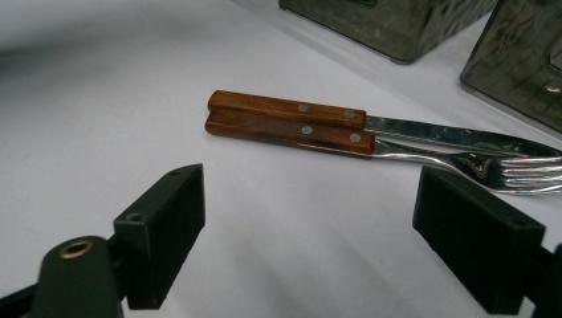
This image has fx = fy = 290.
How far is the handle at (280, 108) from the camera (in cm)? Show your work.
Actual size ~ 9.5 cm
Edges: (210, 99), (365, 120)
Size in pixels = sqrt((365 - 210)**2 + (120 - 99)**2) = 156 px
Depth = focal length * actual size / size in pixels = 290 * 9.5 / 156 = 17.7 cm
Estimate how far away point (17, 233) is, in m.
0.144
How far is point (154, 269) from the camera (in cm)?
6.4
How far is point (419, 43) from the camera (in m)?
0.196
